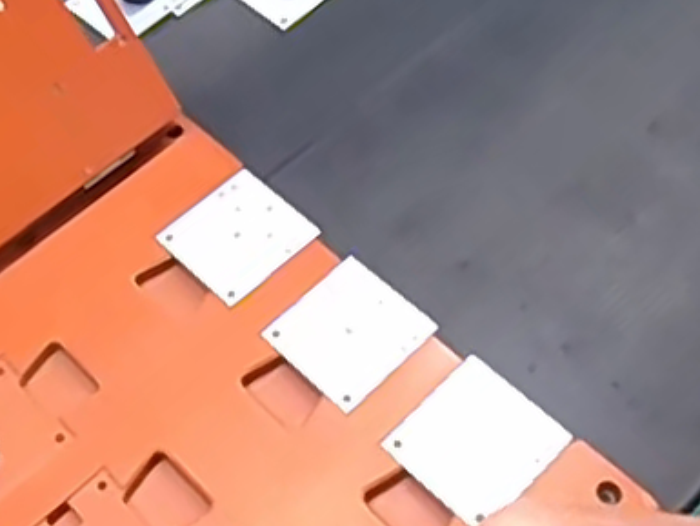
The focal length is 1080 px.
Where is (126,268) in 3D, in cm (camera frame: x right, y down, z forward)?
(-8.5, 0.2, 41.0)

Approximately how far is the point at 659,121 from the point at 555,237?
86mm

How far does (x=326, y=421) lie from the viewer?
0.377 m

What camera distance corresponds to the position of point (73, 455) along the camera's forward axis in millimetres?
371

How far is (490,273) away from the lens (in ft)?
1.440

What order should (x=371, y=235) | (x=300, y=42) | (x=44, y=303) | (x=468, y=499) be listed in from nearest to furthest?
1. (x=468, y=499)
2. (x=44, y=303)
3. (x=371, y=235)
4. (x=300, y=42)

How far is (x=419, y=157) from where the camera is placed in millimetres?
464

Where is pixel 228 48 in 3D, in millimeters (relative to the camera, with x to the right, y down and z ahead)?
(-58, -102, 506)

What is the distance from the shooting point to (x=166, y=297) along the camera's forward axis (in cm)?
40.4

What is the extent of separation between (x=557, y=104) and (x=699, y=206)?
0.250ft

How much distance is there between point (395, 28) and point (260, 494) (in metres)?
0.244

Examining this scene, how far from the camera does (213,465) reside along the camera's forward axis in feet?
1.210

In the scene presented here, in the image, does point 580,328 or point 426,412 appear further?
point 580,328

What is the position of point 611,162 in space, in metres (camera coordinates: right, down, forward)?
(0.113, -0.043, 0.472)

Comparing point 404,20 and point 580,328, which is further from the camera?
point 404,20

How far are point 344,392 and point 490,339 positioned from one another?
0.241 ft

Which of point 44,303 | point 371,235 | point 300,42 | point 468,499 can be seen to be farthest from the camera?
point 300,42

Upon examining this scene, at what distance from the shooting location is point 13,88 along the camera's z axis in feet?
1.299

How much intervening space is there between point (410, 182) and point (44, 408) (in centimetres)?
17.5

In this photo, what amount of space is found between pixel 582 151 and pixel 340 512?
0.202m

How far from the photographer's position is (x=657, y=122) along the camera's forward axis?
490 millimetres

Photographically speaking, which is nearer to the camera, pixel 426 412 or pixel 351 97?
pixel 426 412

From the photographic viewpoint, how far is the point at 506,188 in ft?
1.502
